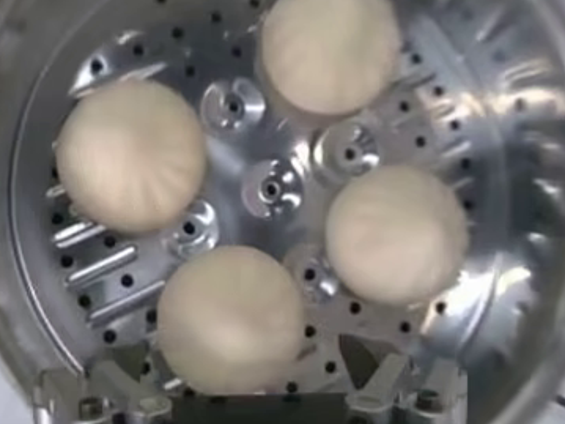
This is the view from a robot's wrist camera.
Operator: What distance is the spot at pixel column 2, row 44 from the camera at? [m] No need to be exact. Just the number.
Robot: 0.22
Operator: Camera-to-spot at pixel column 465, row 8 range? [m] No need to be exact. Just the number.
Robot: 0.30
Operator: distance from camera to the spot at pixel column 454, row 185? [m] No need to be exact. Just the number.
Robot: 0.30
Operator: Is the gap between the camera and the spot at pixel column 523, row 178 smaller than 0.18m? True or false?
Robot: False
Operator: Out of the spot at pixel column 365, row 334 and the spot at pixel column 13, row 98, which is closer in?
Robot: spot at pixel column 13, row 98
